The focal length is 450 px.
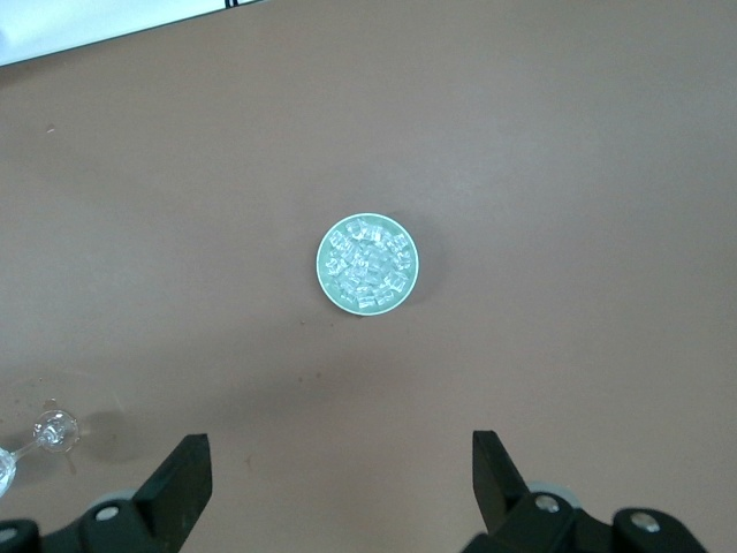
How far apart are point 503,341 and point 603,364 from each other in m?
0.15

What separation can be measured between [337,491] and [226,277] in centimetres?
36.1

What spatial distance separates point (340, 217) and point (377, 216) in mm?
73

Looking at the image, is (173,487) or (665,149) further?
(665,149)

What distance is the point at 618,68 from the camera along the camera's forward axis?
59.8 centimetres

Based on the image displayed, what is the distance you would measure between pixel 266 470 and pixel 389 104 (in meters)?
0.57

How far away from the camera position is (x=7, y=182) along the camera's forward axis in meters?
0.65

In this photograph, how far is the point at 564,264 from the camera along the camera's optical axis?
2.044 ft

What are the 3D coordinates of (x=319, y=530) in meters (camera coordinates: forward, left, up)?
(0.674, 0.079, -0.384)

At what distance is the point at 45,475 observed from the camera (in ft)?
2.26

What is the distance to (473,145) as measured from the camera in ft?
2.02

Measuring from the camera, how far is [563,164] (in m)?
0.61

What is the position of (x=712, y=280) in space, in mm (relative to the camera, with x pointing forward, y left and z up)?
(615, -475, -3)

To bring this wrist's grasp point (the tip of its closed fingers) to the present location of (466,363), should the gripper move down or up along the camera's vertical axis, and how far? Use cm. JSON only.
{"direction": "down", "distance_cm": 6.3}

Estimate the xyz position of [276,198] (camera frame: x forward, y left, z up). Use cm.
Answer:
(63.6, 13.4, 11.4)

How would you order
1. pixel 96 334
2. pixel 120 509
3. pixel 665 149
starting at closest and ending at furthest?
pixel 120 509 < pixel 665 149 < pixel 96 334

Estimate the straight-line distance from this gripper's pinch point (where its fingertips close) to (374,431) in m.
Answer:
0.52

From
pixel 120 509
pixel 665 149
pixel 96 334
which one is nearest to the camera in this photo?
pixel 120 509

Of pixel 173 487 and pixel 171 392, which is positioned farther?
pixel 171 392

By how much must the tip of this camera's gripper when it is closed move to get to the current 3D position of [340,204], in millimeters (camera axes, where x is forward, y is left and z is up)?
(468, 33, 164)

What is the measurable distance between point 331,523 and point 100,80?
0.74 metres

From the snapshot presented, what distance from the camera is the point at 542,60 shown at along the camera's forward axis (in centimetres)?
60.2

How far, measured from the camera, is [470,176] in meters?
0.62

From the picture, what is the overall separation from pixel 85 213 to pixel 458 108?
1.839 feet

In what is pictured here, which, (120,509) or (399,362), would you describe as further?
(399,362)

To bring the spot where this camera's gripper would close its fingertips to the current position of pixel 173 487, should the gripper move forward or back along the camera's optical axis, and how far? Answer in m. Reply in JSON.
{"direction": "back", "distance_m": 0.043}

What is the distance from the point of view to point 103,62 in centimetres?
63.2
